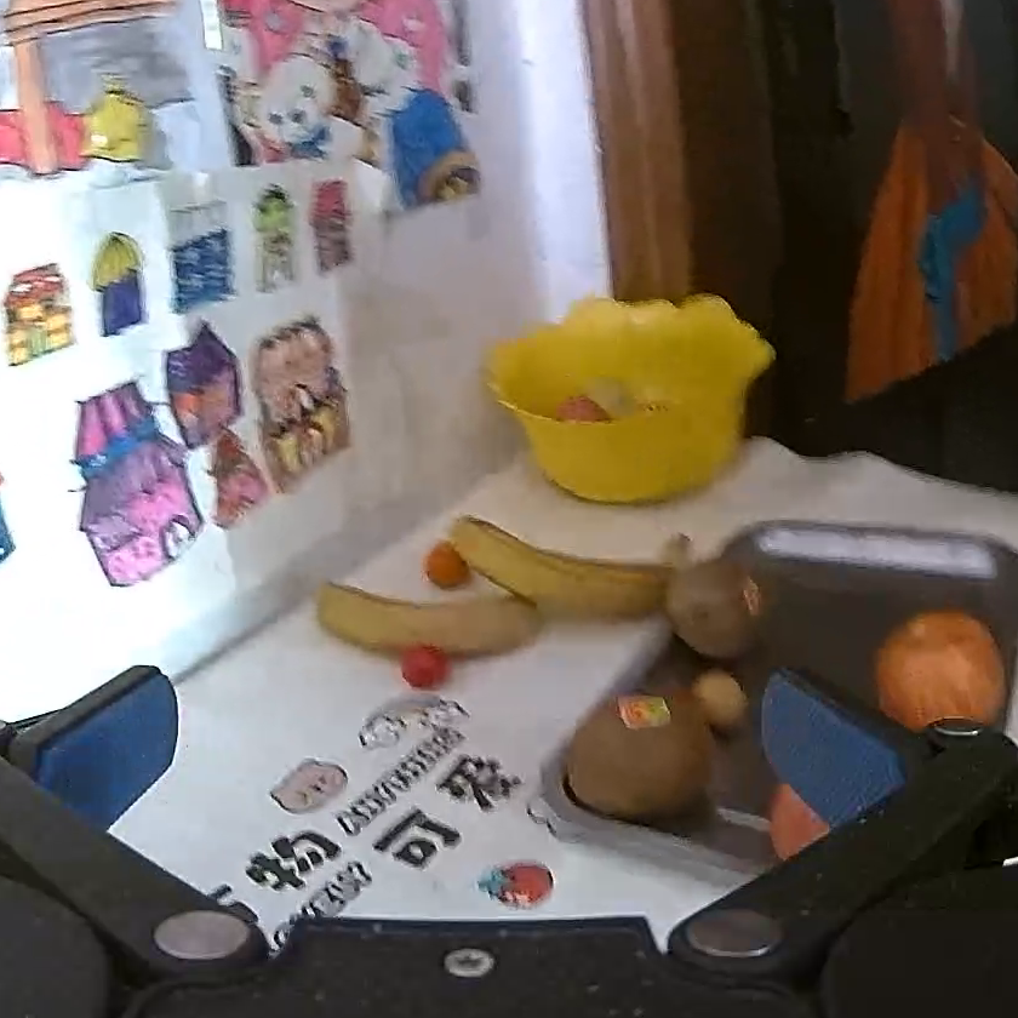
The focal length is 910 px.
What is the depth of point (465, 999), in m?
0.048
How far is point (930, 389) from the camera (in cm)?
115.4
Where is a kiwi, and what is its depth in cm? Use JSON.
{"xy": [638, 755], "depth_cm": 36.6}
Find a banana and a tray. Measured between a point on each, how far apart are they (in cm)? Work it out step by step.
Banana: pixel (490, 624), depth ≈ 51.0 cm
Tray: pixel (839, 585), depth ≈ 51.8 cm
Difference across the image ≈ 21.4 cm
Depth difference = 51.8 − 51.0 = 0.8 cm
Distance = √(difference across the image² + depth difference²) = √(21.4² + 0.8²) = 21.4 cm
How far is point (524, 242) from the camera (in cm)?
77.2
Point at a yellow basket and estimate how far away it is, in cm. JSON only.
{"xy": [691, 361], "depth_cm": 73.0}
